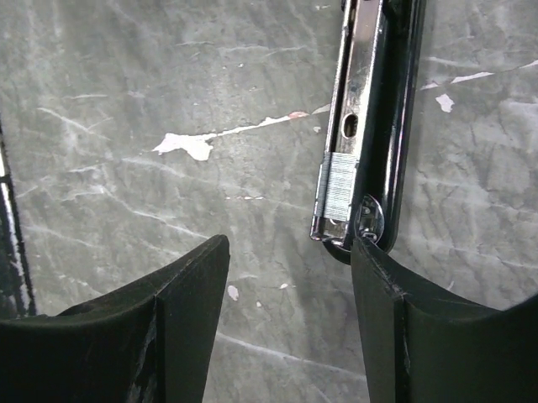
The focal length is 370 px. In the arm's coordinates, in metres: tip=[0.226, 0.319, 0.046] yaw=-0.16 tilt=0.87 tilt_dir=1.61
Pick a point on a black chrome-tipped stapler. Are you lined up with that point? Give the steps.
Black chrome-tipped stapler: at (360, 186)
Going straight down, the gripper lands at: (308, 234)
Error right in the image ≈ 0.027 m
Error up in the image ≈ 0.024 m
Image right, in the arm's axes = (cos(yaw), sin(yaw)) = (cos(-0.16), sin(-0.16)) = (0.987, -0.159)
Image up, in the arm's axes = (-sin(yaw), cos(yaw)) = (0.159, 0.987)
Move = error right * image right + error up * image up = 0.027 * (0.987, -0.159) + 0.024 * (0.159, 0.987) = (0.030, 0.019) m
New position = tip + move = (0.226, 0.319) + (0.030, 0.019) = (0.256, 0.338) m
Length of the move = sqrt(0.030^2 + 0.019^2) = 0.036 m
Lined up (within 0.02 m)? 0.036 >= 0.02, so no
